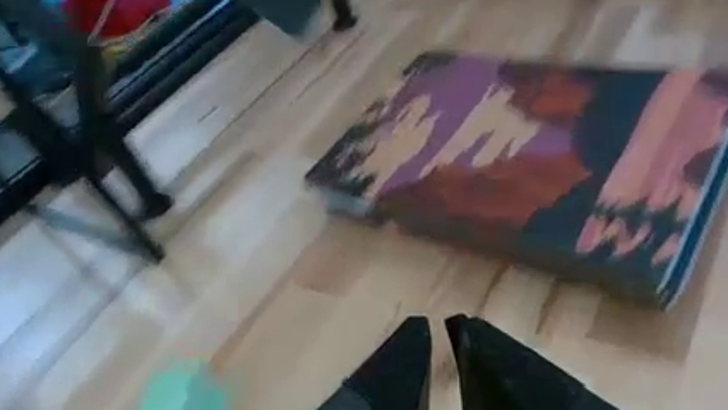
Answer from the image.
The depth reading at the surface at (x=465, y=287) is thirty-one centimetres.
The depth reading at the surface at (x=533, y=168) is thirty-one centimetres.
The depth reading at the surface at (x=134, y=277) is thirty-nine centimetres.
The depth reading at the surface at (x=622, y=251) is twenty-five centimetres.
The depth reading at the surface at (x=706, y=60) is thirty-nine centimetres.
